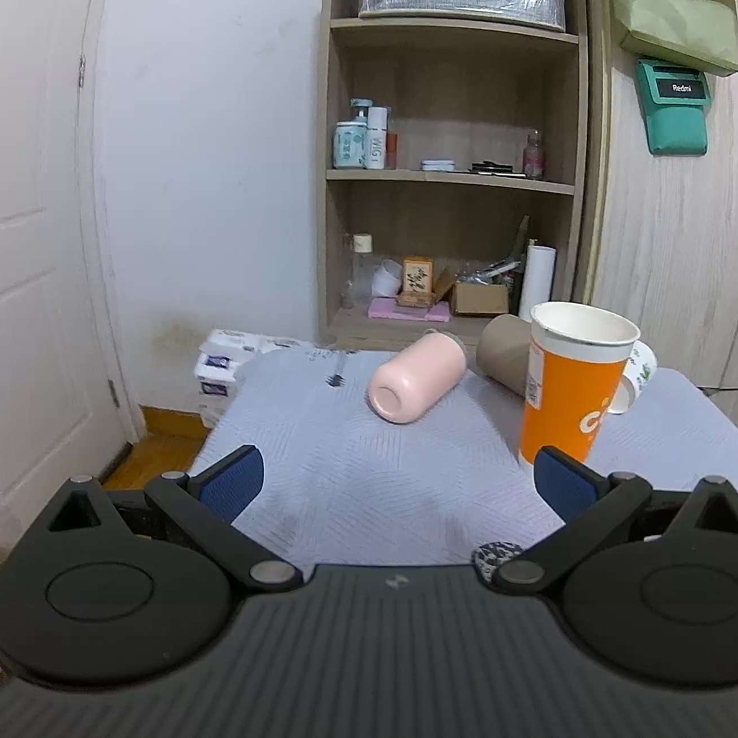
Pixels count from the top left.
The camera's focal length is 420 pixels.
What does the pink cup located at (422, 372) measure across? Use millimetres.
58 millimetres
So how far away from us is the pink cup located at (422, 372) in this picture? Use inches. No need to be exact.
15 inches
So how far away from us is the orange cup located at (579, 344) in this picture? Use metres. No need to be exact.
0.26 metres
